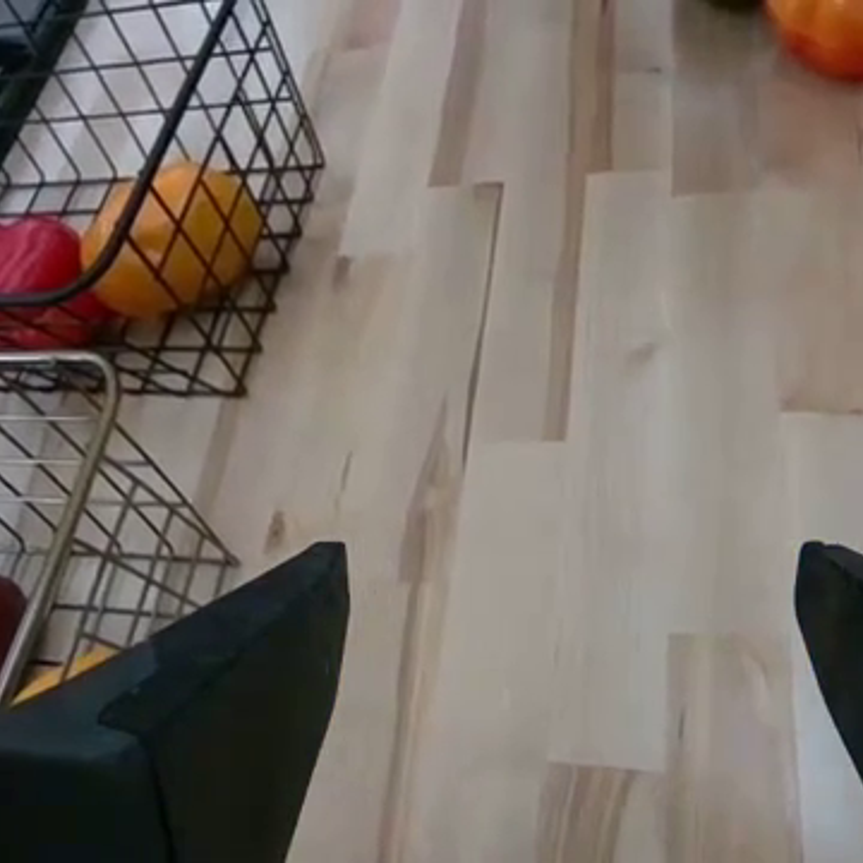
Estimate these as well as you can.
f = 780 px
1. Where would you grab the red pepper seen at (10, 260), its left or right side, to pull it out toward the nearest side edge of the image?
left
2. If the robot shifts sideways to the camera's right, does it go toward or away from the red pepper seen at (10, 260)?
away from
